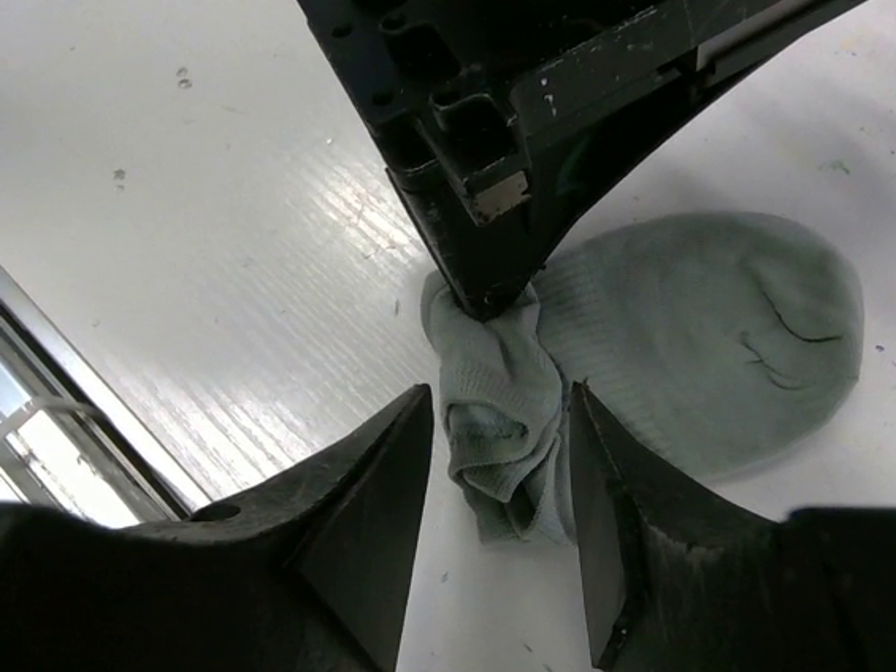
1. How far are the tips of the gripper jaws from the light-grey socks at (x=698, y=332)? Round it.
about 0.07 meters
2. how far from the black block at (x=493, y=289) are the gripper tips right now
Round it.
about 0.03 meters
